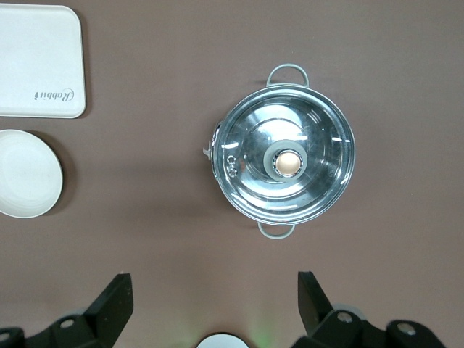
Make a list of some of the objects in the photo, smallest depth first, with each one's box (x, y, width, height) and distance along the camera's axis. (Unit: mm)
white round object: [275, 151, 27, 25], 434 mm
silver pot with lid: [204, 64, 151, 175], 439 mm
white round plate: [0, 130, 63, 88], 633 mm

